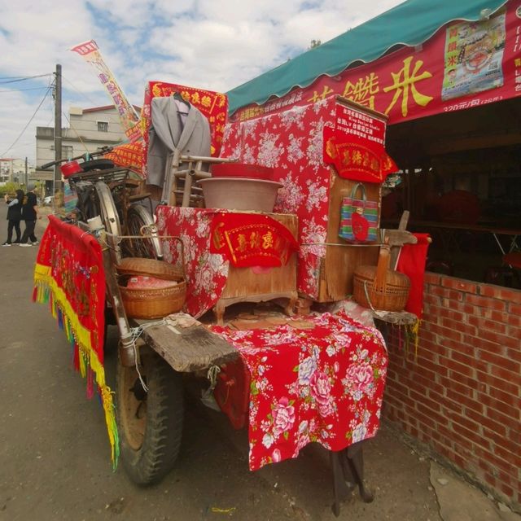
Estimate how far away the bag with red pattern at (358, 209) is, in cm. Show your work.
Edges: (361, 183), (356, 243)
True size ≈ 39.4 cm
Size in pixels = √((361 - 356)² + (243 - 183)²) = 60 px
Focal length ≈ 370 px
Depth = focal length × true size / size in pixels = 370 × 39.4 / 60 = 243.0 cm
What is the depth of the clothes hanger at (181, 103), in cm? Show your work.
Edges: (172, 95), (188, 113)
True size ≈ 25.5 cm
Size in pixels = √((188 - 172)² + (113 - 95)²) = 24 px
Depth = focal length × true size / size in pixels = 370 × 25.5 / 24 = 393.1 cm
